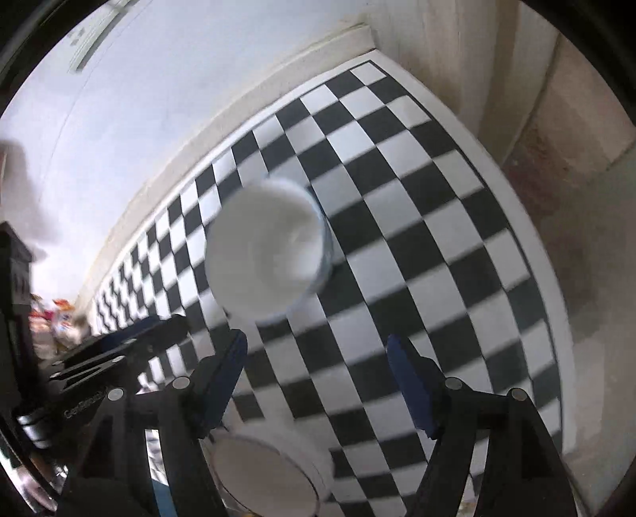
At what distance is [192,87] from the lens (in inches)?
8.50

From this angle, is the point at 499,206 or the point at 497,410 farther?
the point at 499,206

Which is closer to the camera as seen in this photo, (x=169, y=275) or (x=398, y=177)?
(x=398, y=177)

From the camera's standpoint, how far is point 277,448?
22.8 centimetres

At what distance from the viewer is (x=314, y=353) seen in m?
0.223

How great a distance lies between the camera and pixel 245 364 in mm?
254

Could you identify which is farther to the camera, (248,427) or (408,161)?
(248,427)

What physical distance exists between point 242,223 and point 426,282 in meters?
0.167

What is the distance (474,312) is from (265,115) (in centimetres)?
33.0

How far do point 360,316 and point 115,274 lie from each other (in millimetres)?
546

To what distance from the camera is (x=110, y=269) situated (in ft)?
1.469

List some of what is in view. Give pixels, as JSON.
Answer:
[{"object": "side wall", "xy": [497, 60]}]

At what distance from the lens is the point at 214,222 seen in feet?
0.673

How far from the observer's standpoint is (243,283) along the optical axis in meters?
0.216

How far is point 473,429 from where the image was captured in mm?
48

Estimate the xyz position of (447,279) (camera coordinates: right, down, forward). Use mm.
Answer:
(109, 8, 181)

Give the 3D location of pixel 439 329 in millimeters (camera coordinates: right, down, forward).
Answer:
(103, 50, 180)

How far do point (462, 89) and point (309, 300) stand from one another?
11.29 inches
